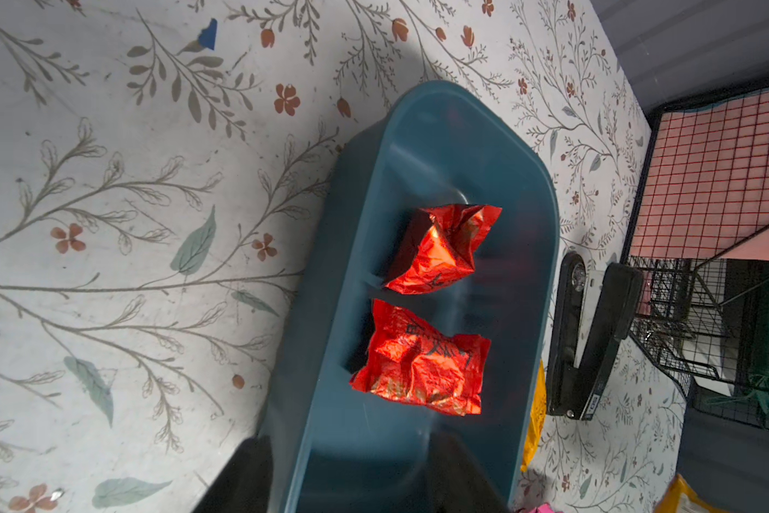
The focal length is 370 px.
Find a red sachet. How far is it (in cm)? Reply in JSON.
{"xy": [423, 366], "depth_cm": 22.6}
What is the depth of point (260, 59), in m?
0.20
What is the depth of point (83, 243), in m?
0.16
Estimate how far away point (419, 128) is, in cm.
22.5
